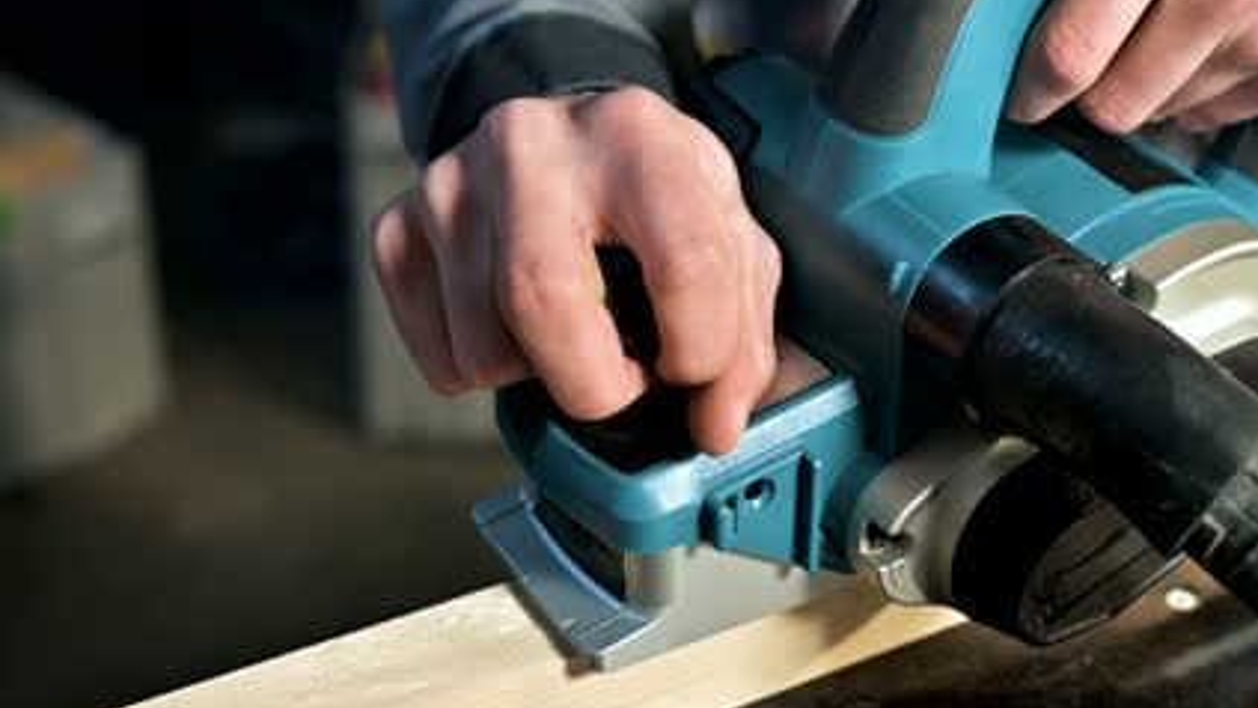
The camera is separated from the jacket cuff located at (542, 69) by 35.2 inches.
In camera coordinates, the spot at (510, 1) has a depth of 36.7 inches.
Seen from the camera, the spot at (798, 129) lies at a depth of 33.6 inches.
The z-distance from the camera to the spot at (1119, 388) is 30.2 inches.
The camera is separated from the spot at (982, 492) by 32.3 inches.
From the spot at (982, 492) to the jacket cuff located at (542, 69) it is 7.4 inches.
